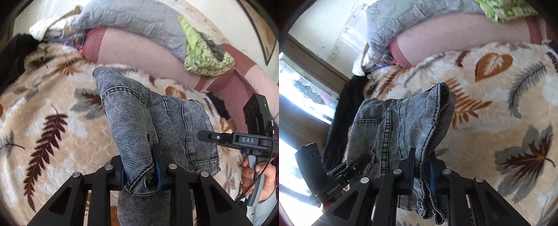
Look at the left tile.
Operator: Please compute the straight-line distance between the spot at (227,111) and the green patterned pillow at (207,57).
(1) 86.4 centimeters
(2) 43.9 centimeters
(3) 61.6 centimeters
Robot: (2)
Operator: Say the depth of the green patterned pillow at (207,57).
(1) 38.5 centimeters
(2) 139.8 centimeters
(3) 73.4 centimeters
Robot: (1)
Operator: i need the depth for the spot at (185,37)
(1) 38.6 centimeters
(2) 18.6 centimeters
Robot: (1)
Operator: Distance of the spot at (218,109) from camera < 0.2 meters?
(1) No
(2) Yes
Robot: (1)
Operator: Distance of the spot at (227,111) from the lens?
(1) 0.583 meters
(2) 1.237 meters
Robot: (1)
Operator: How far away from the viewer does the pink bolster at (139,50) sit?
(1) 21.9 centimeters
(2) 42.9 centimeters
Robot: (2)
